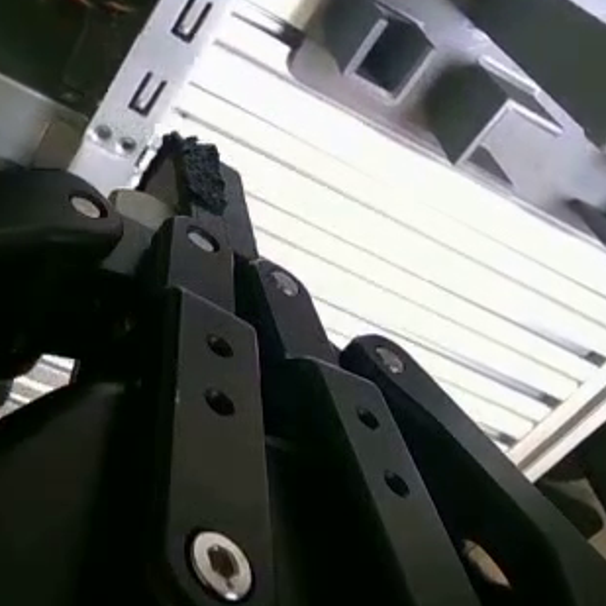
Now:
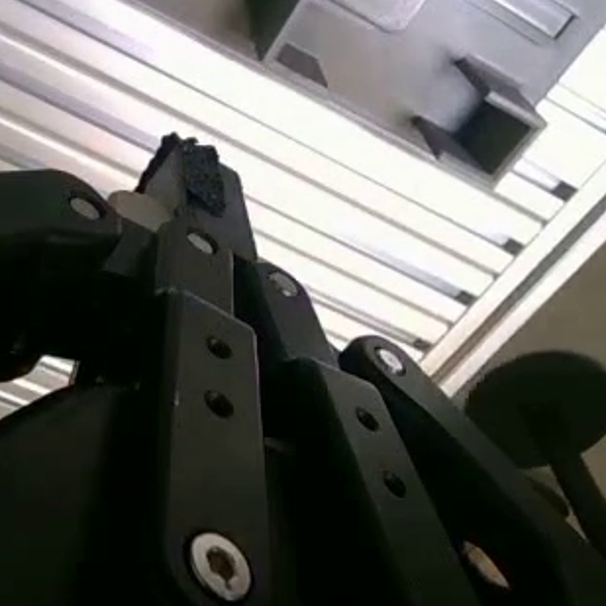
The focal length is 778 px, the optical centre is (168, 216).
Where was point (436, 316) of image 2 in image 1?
[566, 375]
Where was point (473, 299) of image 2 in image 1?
[603, 359]
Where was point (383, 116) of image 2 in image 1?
[543, 199]
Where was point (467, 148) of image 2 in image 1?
out of view
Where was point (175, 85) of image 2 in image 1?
[349, 170]
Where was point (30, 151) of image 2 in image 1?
hidden
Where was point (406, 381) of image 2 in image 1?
on the gripper
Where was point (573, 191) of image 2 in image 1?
out of view
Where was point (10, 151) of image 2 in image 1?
hidden
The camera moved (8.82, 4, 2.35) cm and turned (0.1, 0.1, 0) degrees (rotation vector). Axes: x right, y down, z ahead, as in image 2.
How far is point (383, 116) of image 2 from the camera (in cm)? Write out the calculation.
Same point in image 1: (543, 199)
Lens distortion: small
Without the rotation = (543, 199) rotated by (-0.1, -0.1, 0) degrees = (541, 200)
Parallax in x = 541 − 383 = 158 px
Pixels from centre = 541 − 168 = 373 px
Depth = (focal length × move right − pixels from centre × move ahead) ÷ parallax = (778 × 8.82 − 373 × 2.35) ÷ 158 = (6861.96 − 876.55) ÷ 158 = 5985.41 ÷ 158 = 37.9 cm
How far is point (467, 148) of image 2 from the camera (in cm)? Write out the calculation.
Same point in image 1: out of view, so can't triangulate
Depth by eye ≈ 36.7 cm
